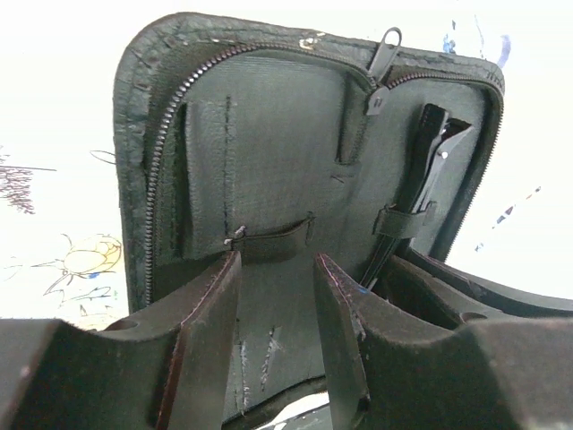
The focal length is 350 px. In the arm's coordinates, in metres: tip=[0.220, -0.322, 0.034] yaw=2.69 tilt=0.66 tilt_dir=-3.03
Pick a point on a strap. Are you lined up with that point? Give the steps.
Strap: pixel (279, 246)
Where the gripper would land, going straight down: (266, 251)
Gap right in the image ≈ 0.007 m
Gap up in the image ≈ 0.000 m
Image right, in the arm's axes = (cos(yaw), sin(yaw)) = (cos(2.69), sin(2.69)) = (-0.900, 0.436)
Image up, in the arm's axes = (-sin(yaw), cos(yaw)) = (-0.436, -0.900)
Move = gap right × image right + gap up × image up = 0.007 × (-0.900, 0.436) + 0.000 × (-0.436, -0.900) = (-0.006, 0.003) m
New position = tip + move = (0.220, -0.322) + (-0.006, 0.003) = (0.214, -0.319) m
Length of the move = √((-0.006)² + 0.003²) = 0.007 m
Lined up (within 0.02 m)? 0.007 < 0.02, so yes
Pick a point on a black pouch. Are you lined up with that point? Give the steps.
Black pouch: pixel (281, 145)
Where the gripper would land, going straight down: (266, 251)
Gap right in the image ≈ 0.008 m
Gap up in the image ≈ 0.046 m
Image right, in the arm's axes = (cos(yaw), sin(yaw)) = (cos(2.69), sin(2.69)) = (-0.900, 0.436)
Image up, in the arm's axes = (-sin(yaw), cos(yaw)) = (-0.436, -0.900)
Move = gap right × image right + gap up × image up = 0.008 × (-0.900, 0.436) + 0.046 × (-0.436, -0.900) = (-0.027, -0.038) m
New position = tip + move = (0.220, -0.322) + (-0.027, -0.038) = (0.193, -0.360) m
Length of the move = √((-0.027)² + (-0.038)²) = 0.047 m
Lined up (within 0.02 m)? 0.047 ≥ 0.02, so no
